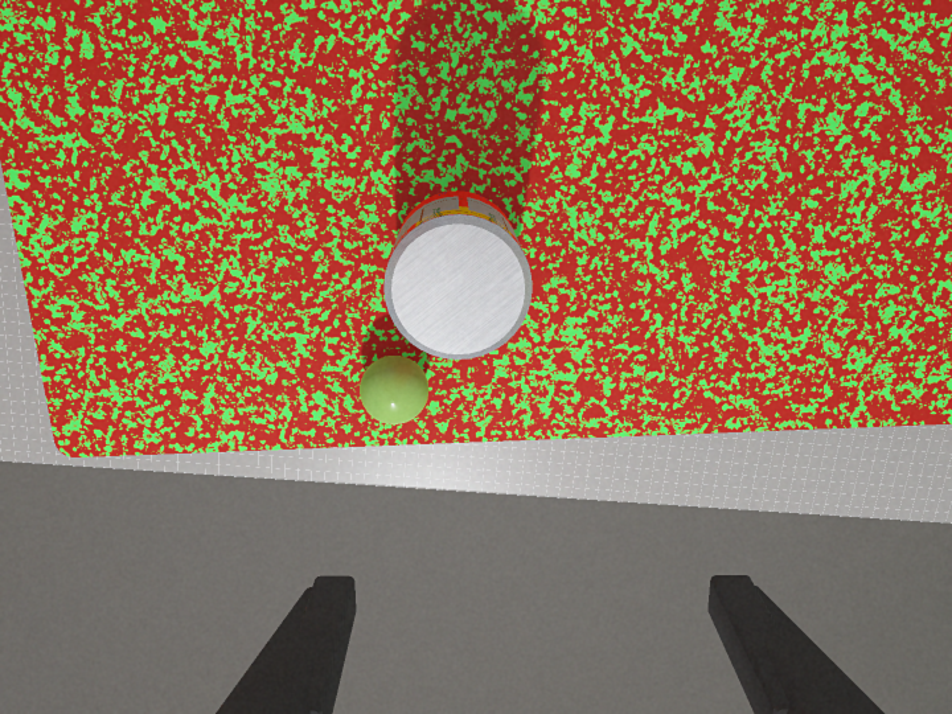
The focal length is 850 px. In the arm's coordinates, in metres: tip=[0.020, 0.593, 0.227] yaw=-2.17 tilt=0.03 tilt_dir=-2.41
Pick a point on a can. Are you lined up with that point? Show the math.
Can: pixel (458, 277)
Spot straight below the gripper: (480, 275)
Offset right in the image ≈ -0.011 m
Offset up in the image ≈ 0.000 m
Image right, in the arm's axes = (cos(yaw), sin(yaw)) = (cos(-2.17), sin(-2.17)) = (-0.564, -0.826)
Image up, in the arm's axes = (-sin(yaw), cos(yaw)) = (0.826, -0.564)
Move = offset right · image right + offset up · image up = -0.011 · (-0.564, -0.826) + 0.000 · (0.826, -0.564) = (0.006, 0.009) m
Goal = tip + move = (0.020, 0.593) + (0.006, 0.009) = (0.026, 0.602) m
Length of the move = √(0.006² + 0.009²) = 0.011 m
Lined up (within 0.02 m)? 0.011 < 0.02, so yes
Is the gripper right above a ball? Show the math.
Ball: pixel (394, 389)
Spot straight below the gripper: (480, 275)
Offset right in the image ≈ -0.049 m
Offset up in the image ≈ -0.083 m
Image right, in the arm's axes = (cos(yaw), sin(yaw)) = (cos(-2.17), sin(-2.17)) = (-0.564, -0.826)
Image up, in the arm's axes = (-sin(yaw), cos(yaw)) = (0.826, -0.564)
Move = offset right · image right + offset up · image up = -0.049 · (-0.564, -0.826) + (-0.083) · (0.826, -0.564) = (-0.041, 0.087) m
Goal = tip + move = (0.020, 0.593) + (-0.041, 0.087) = (-0.021, 0.680) m
Length of the move = √((-0.041)² + 0.087²) = 0.096 m
Lined up (within 0.02 m)? 0.096 ≥ 0.02, so no
